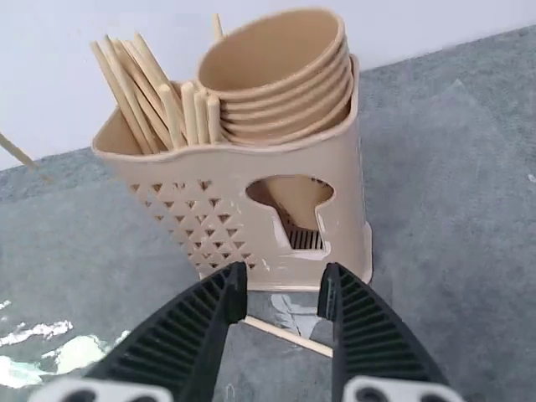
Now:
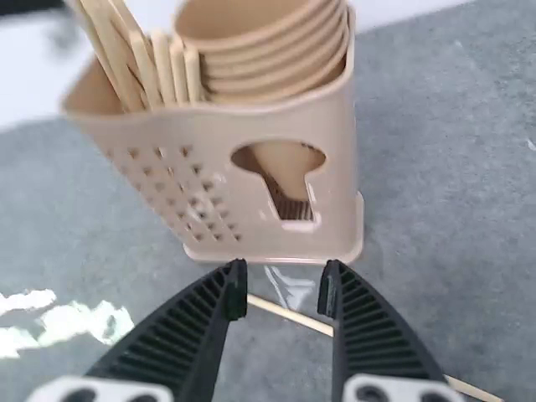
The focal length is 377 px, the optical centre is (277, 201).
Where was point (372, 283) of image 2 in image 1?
hidden
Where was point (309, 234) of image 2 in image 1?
[319, 262]
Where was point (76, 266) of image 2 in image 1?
[96, 295]
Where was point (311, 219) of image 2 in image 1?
[321, 248]
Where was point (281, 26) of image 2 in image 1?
[293, 77]
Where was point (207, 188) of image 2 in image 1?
[223, 219]
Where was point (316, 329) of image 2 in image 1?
[328, 357]
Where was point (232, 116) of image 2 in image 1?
[248, 154]
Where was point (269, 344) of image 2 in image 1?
[282, 372]
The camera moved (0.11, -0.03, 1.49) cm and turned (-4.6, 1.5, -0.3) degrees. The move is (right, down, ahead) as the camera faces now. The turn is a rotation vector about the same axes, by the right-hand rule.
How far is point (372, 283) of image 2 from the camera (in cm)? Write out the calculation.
Same point in image 1: hidden, so can't triangulate
Estimated depth ≈ 26.7 cm
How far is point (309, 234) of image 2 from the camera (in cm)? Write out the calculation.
Same point in image 1: (319, 262)
Lens distortion: small
With the camera's turn undone = (319, 262) rotated by (4.6, -1.5, 0.3) degrees = (308, 231)
Disparity in y = 231 − 234 = -3 px, too small to triangulate
Estimated depth ≈ 25.4 cm
